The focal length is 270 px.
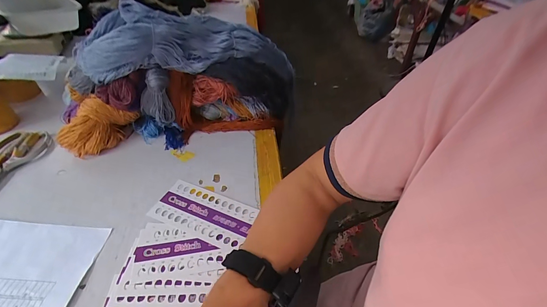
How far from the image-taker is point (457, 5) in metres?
1.652

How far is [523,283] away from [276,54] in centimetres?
67.6

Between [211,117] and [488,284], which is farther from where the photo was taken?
[211,117]

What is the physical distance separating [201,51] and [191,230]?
37.3cm

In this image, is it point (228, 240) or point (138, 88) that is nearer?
point (228, 240)

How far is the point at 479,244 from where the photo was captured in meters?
0.176

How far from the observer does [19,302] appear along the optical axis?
0.351 m

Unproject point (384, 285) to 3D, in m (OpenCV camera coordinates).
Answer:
(0.100, 0.119, 0.243)

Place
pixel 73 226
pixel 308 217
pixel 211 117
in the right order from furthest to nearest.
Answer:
pixel 211 117, pixel 73 226, pixel 308 217

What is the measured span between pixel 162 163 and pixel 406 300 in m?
0.474

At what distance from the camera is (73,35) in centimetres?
105.4

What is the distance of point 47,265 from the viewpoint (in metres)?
0.387

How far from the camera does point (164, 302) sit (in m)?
0.348

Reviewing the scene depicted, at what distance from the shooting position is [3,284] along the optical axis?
1.212 feet

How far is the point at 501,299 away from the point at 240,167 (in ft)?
1.390

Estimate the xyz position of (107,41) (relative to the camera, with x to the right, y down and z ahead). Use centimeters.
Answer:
(-29.5, -20.0, 47.9)

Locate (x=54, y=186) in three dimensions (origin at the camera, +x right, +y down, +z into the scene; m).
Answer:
(-0.407, 0.062, 0.500)

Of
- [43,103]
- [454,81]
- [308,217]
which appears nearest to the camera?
[454,81]

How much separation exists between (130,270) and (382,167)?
36.1cm

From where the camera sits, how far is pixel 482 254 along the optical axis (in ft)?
0.568

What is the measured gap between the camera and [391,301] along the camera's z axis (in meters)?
0.232

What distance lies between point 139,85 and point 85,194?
22.6 cm

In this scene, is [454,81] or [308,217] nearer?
[454,81]
